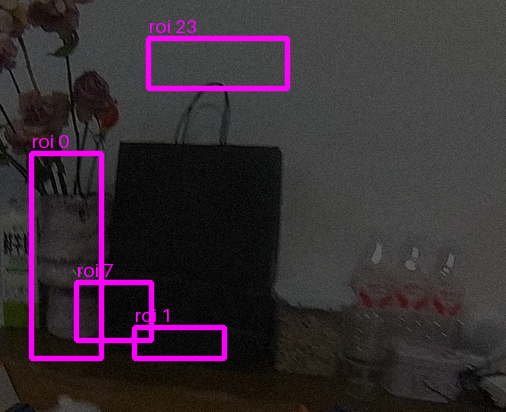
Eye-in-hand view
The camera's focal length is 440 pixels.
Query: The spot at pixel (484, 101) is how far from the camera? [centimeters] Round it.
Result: about 68 cm
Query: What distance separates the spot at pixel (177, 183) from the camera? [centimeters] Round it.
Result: about 65 cm
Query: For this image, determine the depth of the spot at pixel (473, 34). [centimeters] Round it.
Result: about 67 cm
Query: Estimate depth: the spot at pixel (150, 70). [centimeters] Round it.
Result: about 75 cm
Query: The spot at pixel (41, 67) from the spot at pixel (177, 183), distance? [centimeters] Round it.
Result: about 41 cm
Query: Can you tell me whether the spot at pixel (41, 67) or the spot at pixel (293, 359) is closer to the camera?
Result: the spot at pixel (293, 359)
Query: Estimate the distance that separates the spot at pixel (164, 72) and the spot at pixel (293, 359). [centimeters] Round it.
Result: about 52 cm
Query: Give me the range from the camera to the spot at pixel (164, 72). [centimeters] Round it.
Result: about 75 cm
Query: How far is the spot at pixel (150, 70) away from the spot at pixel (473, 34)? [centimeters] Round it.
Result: about 57 cm
